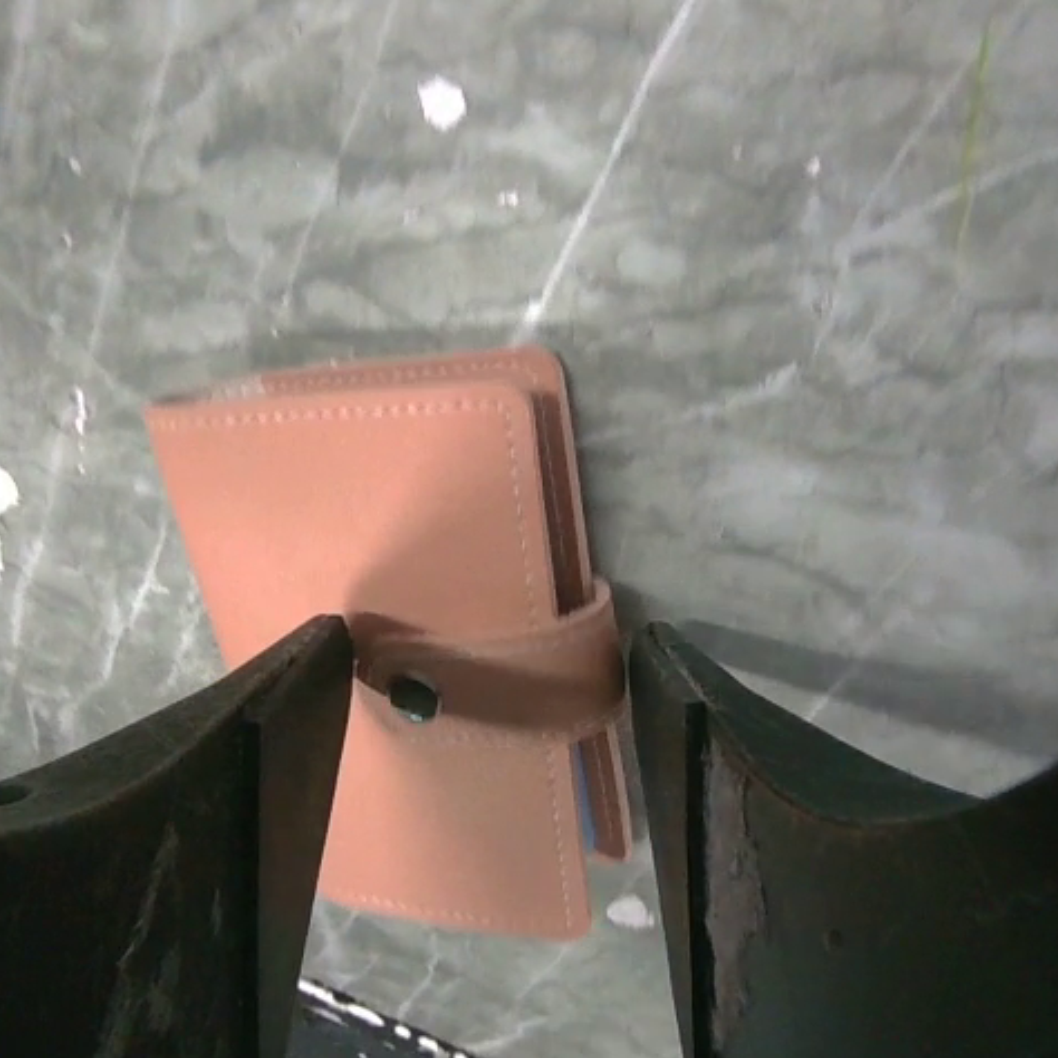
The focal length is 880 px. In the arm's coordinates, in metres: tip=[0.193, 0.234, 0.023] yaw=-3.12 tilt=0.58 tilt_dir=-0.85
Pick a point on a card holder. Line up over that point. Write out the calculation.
Card holder: pixel (400, 496)
Where the gripper would land: (505, 628)
Offset right in the image ~ -0.014 m
Offset up in the image ~ 0.025 m
Image right, in the arm's axes = (cos(yaw), sin(yaw)) = (cos(-3.12), sin(-3.12)) = (-1.000, -0.022)
Image up, in the arm's axes = (-sin(yaw), cos(yaw)) = (0.022, -1.000)
Move = offset right * image right + offset up * image up = -0.014 * (-1.000, -0.022) + 0.025 * (0.022, -1.000) = (0.015, -0.025) m
New position = tip + move = (0.193, 0.234) + (0.015, -0.025) = (0.208, 0.209) m
Distance to move = sqrt(0.015**2 + (-0.025)**2) = 0.029 m
Lined up before the move (within 0.02 m)? 0.029 >= 0.02, so no
